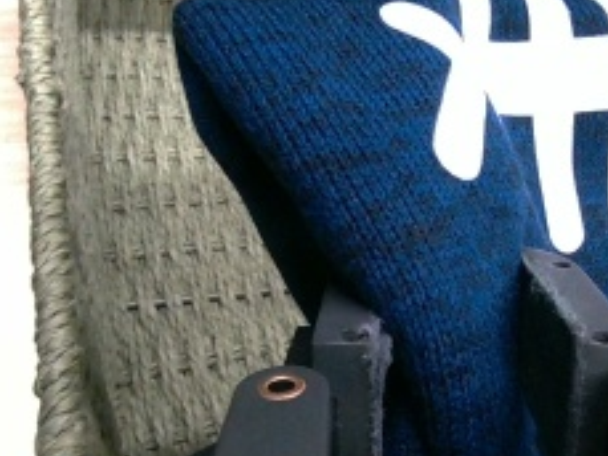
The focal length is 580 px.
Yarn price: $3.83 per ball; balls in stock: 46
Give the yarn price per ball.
$3.83
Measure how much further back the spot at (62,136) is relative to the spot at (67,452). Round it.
Close to 0.05 metres.
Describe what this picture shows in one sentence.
A gripper with dark jaws is at a blue knitted item with white markings, next to a woven basket.
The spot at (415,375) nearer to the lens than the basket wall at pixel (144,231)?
Yes
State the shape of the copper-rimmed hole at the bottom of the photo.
Round
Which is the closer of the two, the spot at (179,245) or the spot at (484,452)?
It looks like the spot at (484,452) is nearer.
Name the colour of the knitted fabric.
Dark blue
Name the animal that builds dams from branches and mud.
Beaver
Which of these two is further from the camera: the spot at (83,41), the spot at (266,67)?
The spot at (83,41), by depth.
